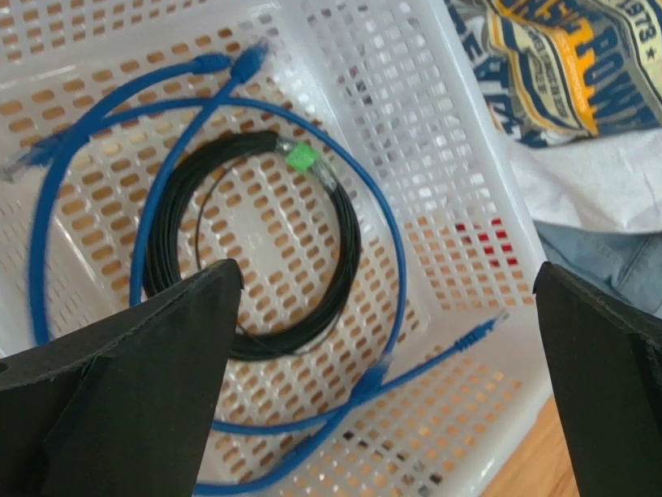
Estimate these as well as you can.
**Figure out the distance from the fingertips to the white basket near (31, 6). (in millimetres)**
~205 millimeters

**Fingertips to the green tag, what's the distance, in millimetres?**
~207 millimeters

